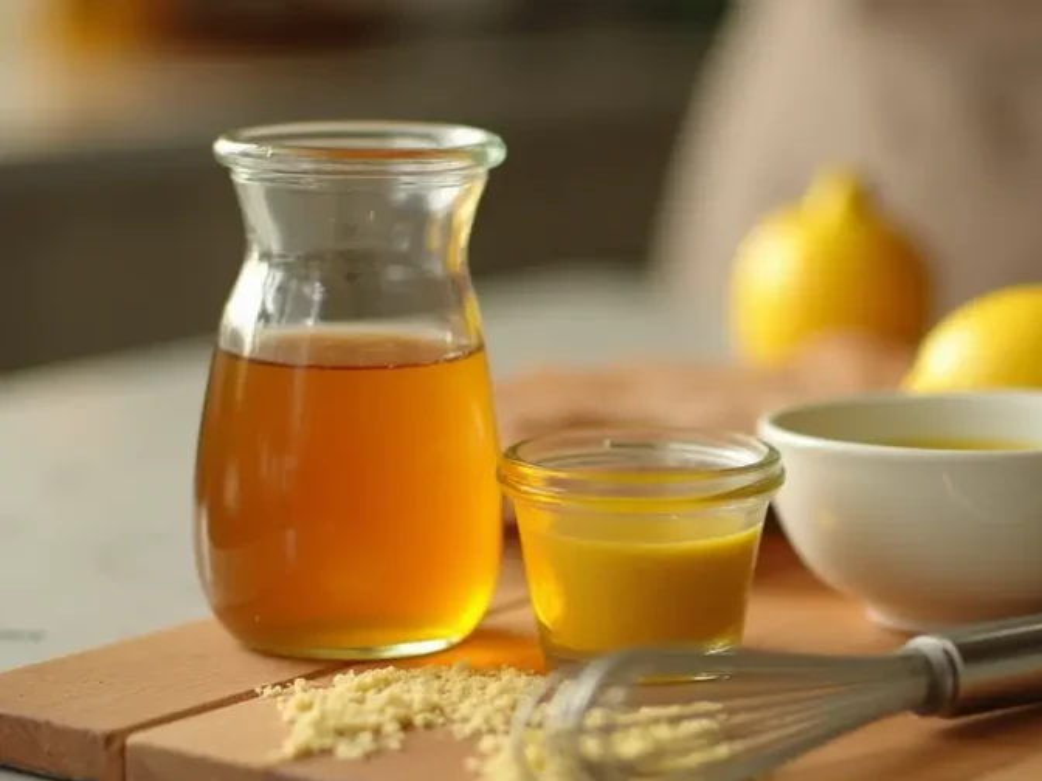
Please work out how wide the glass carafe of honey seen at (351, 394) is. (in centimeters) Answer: Something like 7.4 centimeters.
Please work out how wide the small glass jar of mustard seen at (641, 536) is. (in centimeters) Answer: Something like 6.3 centimeters.
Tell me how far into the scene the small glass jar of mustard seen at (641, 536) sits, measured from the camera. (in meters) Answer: Somewhere near 0.823 meters.
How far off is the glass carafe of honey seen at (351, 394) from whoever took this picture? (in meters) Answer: About 0.833 meters from the camera.
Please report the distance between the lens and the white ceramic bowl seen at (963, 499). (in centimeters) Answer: Depth: 86.4 centimeters.
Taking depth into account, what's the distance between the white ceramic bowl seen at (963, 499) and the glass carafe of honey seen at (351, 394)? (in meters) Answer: My estimate is 0.166 meters.
